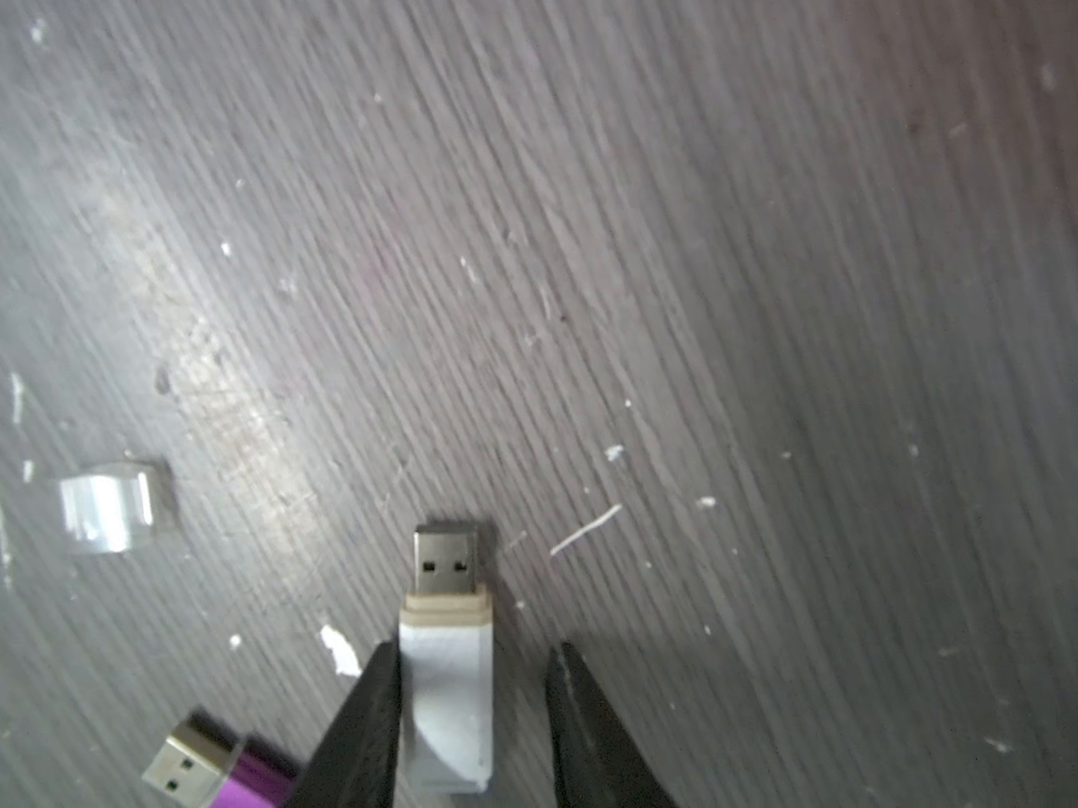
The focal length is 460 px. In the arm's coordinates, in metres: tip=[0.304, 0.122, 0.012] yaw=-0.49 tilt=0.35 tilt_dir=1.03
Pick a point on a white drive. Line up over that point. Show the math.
White drive: at (447, 691)
Where the gripper would land: (487, 664)
Gap right in the image ≈ -0.008 m
Gap up in the image ≈ 0.002 m
Image right, in the arm's axes = (cos(yaw), sin(yaw)) = (cos(-0.49), sin(-0.49)) = (0.882, -0.471)
Image up, in the arm's axes = (-sin(yaw), cos(yaw)) = (0.471, 0.882)
Move = gap right × image right + gap up × image up = -0.008 × (0.882, -0.471) + 0.002 × (0.471, 0.882) = (-0.006, 0.006) m
Target = tip + move = (0.304, 0.122) + (-0.006, 0.006) = (0.298, 0.128) m
Distance to move = √((-0.006)² + 0.006²) = 0.008 m
Lined up before the move (within 0.02 m)? 0.008 < 0.02, so yes
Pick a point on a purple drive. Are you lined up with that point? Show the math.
Purple drive: at (250, 775)
Where the gripper would land: (487, 664)
Gap right in the image ≈ -0.050 m
Gap up in the image ≈ -0.022 m
Image right, in the arm's axes = (cos(yaw), sin(yaw)) = (cos(-0.49), sin(-0.49)) = (0.882, -0.471)
Image up, in the arm's axes = (-sin(yaw), cos(yaw)) = (0.471, 0.882)
Move = gap right × image right + gap up × image up = -0.050 × (0.882, -0.471) + (-0.022) × (0.471, 0.882) = (-0.054, 0.004) m
Target = tip + move = (0.304, 0.122) + (-0.054, 0.004) = (0.250, 0.126) m
Distance to move = √((-0.054)² + 0.004²) = 0.054 m
Lined up (within 0.02 m)? 0.054 ≥ 0.02, so no
